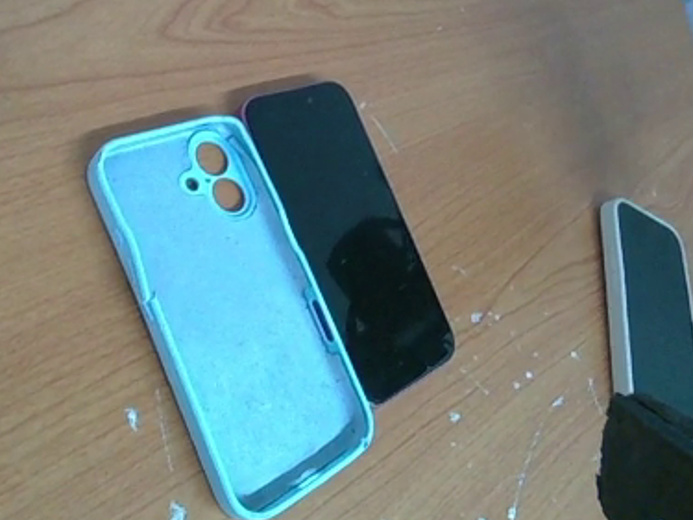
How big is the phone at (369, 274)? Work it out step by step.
Actual size ≈ 14.4 cm
Edges: (290, 92), (416, 380)
Size in the image = √((416 - 290)² + (380 - 92)²) = 314 px
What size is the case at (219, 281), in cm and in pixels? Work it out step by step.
Actual size ≈ 15.2 cm
Edges: (155, 130), (309, 491)
Size in the image = √((309 - 155)² + (491 - 130)²) = 392 px
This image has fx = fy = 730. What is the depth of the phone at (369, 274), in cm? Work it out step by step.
Depth = focal length · actual size / size in the image = 730 · 14.4 / 314 = 33.5 cm
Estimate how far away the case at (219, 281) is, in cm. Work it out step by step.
Depth = focal length · actual size / size in the image = 730 · 15.2 / 392 = 28.3 cm
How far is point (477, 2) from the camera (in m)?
0.483
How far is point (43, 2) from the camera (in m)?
0.297
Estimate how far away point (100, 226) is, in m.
0.275
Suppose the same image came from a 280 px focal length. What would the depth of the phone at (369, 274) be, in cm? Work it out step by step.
Depth = focal length · actual size / size in the image = 280 · 14.4 / 314 = 12.8 cm
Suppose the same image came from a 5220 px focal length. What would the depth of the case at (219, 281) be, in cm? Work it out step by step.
Depth = focal length · actual size / size in the image = 5220 · 15.2 / 392 = 202.4 cm
